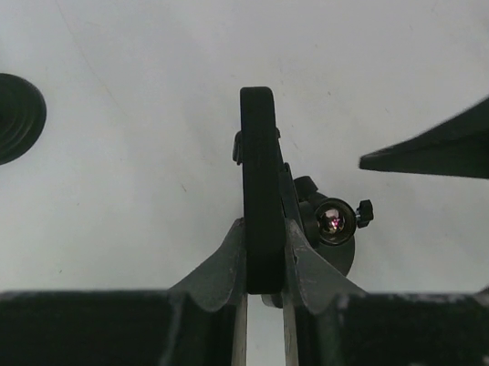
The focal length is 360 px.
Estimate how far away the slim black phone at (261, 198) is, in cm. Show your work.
Real size ≈ 7.5 cm
Endpoints: (252, 87), (270, 293)
Size in pixels = √((270 - 252)² + (293 - 87)²) = 207 px
Distance = focal length · real size / size in pixels = 360 · 7.5 / 207 = 13.0 cm
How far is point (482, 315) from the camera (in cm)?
3.2
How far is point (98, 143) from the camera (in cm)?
40.9
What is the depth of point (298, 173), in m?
0.394
